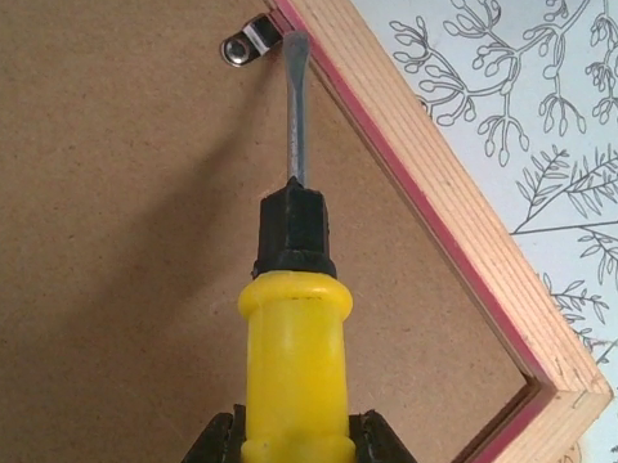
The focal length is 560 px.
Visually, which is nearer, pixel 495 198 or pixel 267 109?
pixel 267 109

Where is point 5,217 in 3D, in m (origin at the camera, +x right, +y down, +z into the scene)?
(-0.065, -0.003, 0.117)

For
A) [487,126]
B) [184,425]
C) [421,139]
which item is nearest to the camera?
[184,425]

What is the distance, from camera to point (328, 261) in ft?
0.303

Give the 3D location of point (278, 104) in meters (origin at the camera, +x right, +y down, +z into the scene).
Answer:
(-0.008, -0.032, 0.140)

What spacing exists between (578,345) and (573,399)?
15 mm

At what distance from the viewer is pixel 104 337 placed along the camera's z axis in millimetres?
121

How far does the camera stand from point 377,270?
14.4cm

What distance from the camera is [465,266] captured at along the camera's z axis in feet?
0.491

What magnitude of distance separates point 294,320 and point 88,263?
0.060 meters

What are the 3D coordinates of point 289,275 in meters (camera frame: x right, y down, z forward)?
(-0.003, 0.007, 0.087)

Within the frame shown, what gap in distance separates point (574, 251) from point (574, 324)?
0.022 metres

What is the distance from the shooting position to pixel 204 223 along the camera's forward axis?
0.131m

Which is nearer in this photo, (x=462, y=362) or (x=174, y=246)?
(x=174, y=246)

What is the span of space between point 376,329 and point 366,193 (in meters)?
0.035

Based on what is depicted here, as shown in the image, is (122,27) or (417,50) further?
(417,50)

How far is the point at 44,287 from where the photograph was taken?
4.65 inches

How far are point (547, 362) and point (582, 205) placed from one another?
0.054m

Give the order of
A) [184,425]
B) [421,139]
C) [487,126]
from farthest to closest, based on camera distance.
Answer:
[487,126]
[421,139]
[184,425]

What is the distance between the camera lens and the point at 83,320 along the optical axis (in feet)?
0.394

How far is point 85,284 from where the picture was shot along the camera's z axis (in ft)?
0.397

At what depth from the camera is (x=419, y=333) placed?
0.481 ft

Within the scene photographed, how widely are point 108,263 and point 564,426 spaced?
0.130m
